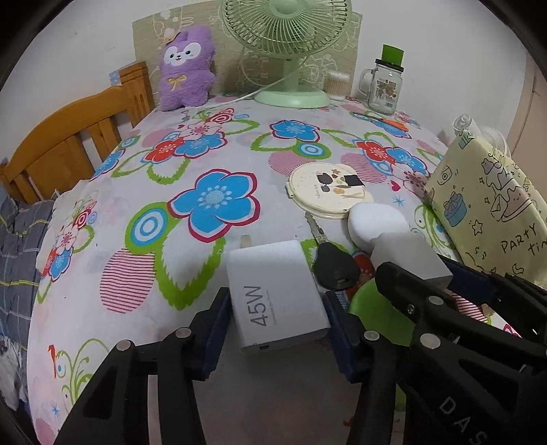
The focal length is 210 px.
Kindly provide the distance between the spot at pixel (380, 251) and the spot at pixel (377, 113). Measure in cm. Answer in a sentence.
The real-world distance between the spot at pixel (380, 251) and the spot at pixel (377, 113) is approximately 45.6 cm.

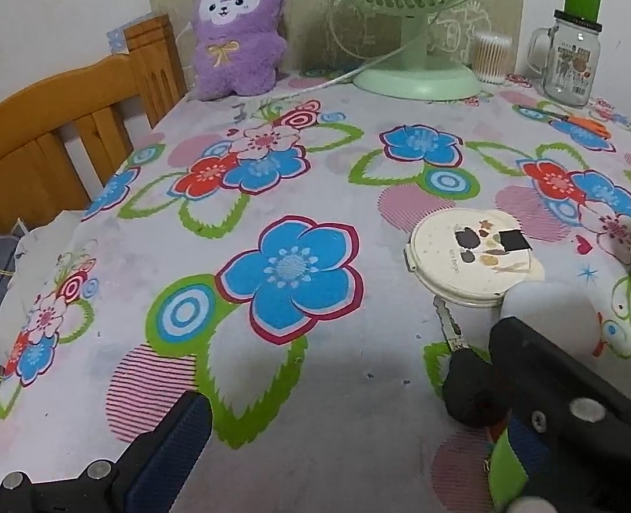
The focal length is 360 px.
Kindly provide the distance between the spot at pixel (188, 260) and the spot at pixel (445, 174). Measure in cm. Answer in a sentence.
The real-world distance between the spot at pixel (188, 260) and the spot at pixel (445, 174) is approximately 20.0 cm.

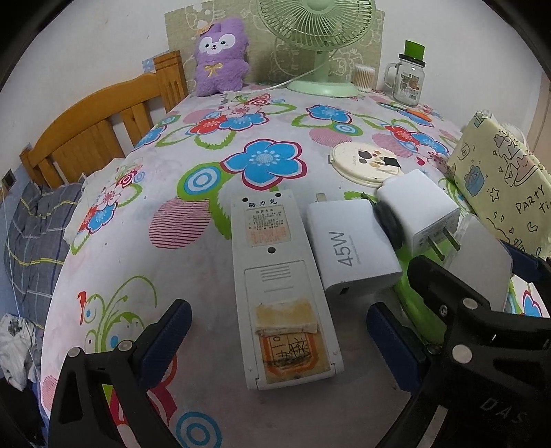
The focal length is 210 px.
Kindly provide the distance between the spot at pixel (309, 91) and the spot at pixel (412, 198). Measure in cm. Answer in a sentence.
The real-world distance between the spot at pixel (309, 91) and the spot at pixel (412, 198) is approximately 39.2 cm.

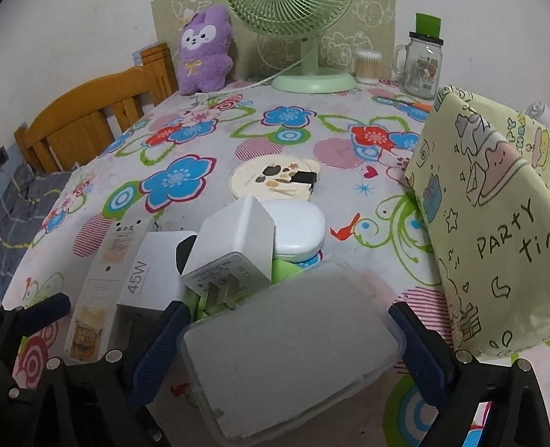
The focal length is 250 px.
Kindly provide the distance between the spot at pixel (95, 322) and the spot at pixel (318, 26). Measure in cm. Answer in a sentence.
The real-world distance between the spot at pixel (95, 322) and the spot at pixel (318, 26) is approximately 45.5 cm.

